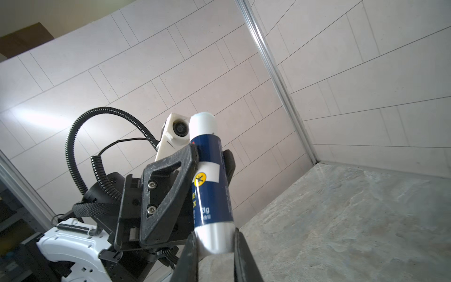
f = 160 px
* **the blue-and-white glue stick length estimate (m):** 0.09
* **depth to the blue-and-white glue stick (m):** 0.09
